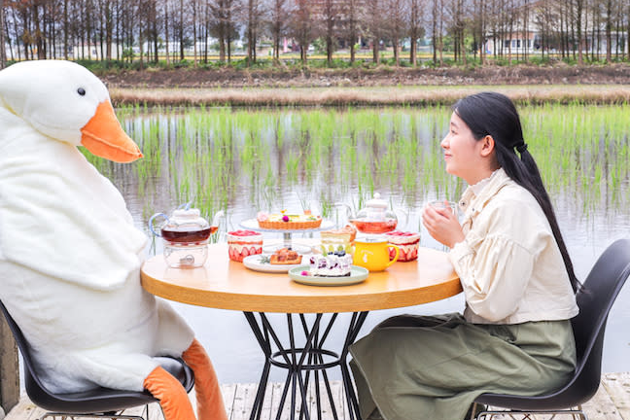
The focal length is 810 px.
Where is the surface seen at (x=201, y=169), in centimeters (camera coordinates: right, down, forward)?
(-75, -27, 535)

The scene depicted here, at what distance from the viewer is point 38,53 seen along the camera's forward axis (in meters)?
5.74

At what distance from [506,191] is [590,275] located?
47cm

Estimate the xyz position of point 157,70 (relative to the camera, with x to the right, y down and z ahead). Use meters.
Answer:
(-1.15, -1.02, 5.93)

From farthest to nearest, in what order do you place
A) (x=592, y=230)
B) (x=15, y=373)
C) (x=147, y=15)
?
(x=147, y=15), (x=592, y=230), (x=15, y=373)

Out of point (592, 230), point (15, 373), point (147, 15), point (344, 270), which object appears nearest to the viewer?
point (344, 270)

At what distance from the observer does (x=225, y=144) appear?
5801mm

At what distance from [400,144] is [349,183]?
80 cm

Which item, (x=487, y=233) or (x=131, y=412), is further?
(x=131, y=412)

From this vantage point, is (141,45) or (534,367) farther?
(141,45)

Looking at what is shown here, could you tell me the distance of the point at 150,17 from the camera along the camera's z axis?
19.0ft

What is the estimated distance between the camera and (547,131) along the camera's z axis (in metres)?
6.03

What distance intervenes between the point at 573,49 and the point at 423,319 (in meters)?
4.65

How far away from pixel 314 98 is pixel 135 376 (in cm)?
443

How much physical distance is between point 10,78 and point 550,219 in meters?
1.38

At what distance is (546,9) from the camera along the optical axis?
6051 millimetres

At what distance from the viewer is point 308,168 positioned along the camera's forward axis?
5384 mm

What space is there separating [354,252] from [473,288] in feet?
1.07

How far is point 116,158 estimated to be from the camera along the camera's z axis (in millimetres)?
2095

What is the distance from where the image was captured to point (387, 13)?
582cm

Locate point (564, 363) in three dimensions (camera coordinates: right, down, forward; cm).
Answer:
(61, 37, 197)

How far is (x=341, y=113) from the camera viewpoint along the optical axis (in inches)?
246
